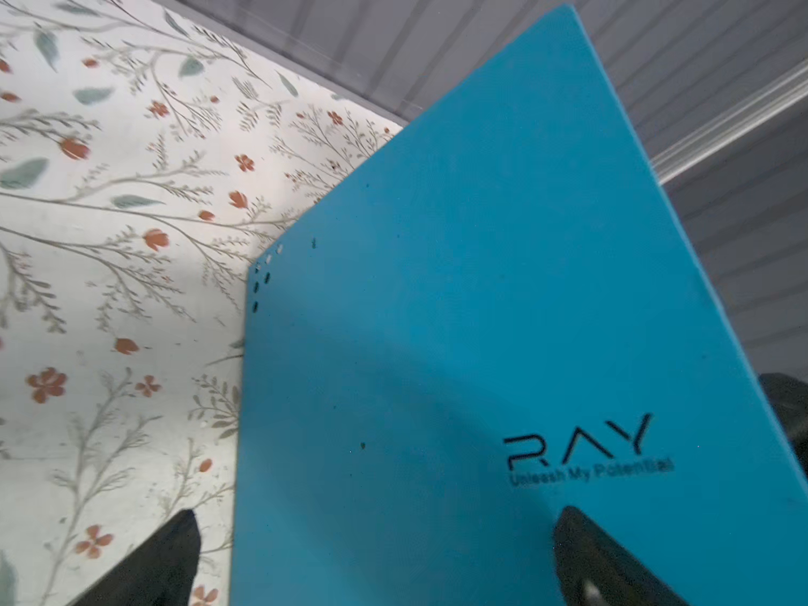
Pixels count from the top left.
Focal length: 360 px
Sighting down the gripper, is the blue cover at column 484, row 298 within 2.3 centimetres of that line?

No.

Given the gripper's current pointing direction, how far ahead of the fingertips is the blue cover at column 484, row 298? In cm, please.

Around 5.6 centimetres.

